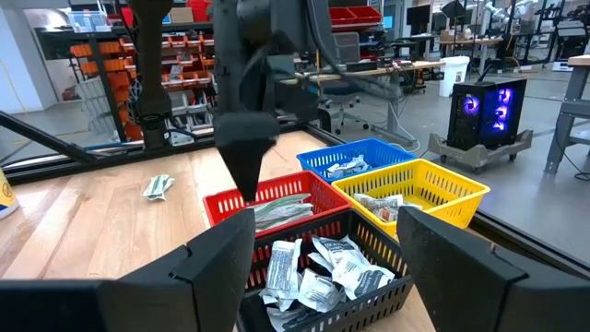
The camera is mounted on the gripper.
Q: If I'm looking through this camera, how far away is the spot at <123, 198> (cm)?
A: 51.3 cm
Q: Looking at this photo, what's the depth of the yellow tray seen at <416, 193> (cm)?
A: 43.3 cm
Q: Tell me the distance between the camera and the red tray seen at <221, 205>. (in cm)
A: 38.2 cm
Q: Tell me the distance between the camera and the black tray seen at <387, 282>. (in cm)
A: 25.7 cm
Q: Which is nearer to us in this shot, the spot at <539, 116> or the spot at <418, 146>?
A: The spot at <418, 146>
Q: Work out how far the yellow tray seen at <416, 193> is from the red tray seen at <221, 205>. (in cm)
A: 27.3 cm
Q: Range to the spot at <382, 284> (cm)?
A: 25.6 cm
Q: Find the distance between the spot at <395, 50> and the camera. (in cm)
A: 423.0 cm
